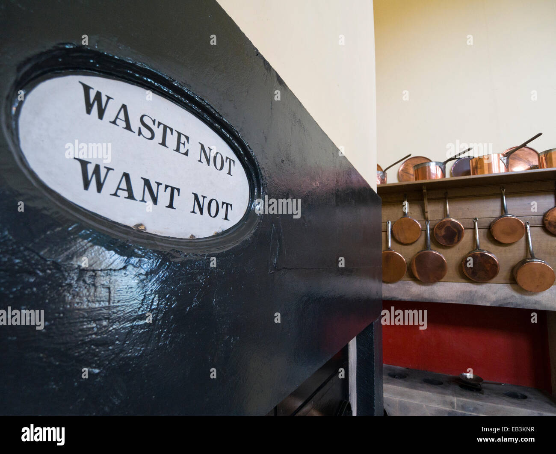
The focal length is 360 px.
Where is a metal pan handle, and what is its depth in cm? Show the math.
Position in the image: (529, 240)
Opposite edges: (526, 222), (532, 257)
Size in the image = sqrt((532 - 526)^2 + (257 - 222)^2) = 36 px
Real size: about 20.1 cm
Distance = focal length * real size / size in the image = 360 * 20.1 / 36 = 201.0 cm
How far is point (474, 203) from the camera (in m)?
2.135
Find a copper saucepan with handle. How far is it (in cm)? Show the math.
Position in the image: (495, 160)
Opposite edges: (471, 172), (542, 133)
Size in the image = sqrt((542 - 471)^2 + (172 - 133)^2) = 81 px
Real size: about 45.6 cm
Distance = focal length * real size / size in the image = 360 * 45.6 / 81 = 202.7 cm
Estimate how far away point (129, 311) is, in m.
0.510
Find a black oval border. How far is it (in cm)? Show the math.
Position in the image: (159, 86)
Opposite edges: (26, 62), (253, 229)
Size in the image = sqrt((253 - 26)^2 + (229 - 62)^2) = 282 px
Real size: about 40.7 cm
Distance = focal length * real size / size in the image = 360 * 40.7 / 282 = 52.0 cm
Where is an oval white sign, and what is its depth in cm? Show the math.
Position in the image: (131, 157)
Opposite edges: (22, 107), (245, 208)
Size in the image = sqrt((245 - 22)^2 + (208 - 107)^2) = 245 px
Real size: about 35.7 cm
Distance = focal length * real size / size in the image = 360 * 35.7 / 245 = 52.5 cm
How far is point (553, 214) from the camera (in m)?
1.932
